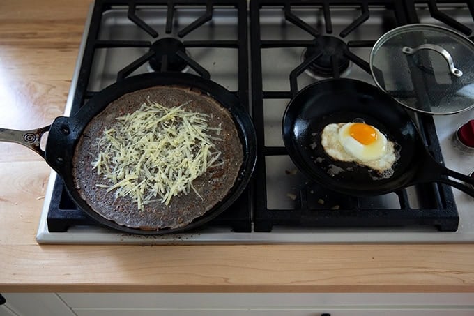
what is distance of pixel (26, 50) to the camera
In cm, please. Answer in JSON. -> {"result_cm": 109.6}
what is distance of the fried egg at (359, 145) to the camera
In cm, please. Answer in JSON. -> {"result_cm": 96.0}
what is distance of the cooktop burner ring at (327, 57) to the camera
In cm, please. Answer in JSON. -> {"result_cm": 106.9}
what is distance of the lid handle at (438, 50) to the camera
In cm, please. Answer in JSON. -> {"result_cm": 106.0}
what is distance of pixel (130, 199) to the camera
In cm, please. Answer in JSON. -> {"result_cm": 90.9}
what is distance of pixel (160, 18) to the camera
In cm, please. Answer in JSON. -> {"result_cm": 116.0}
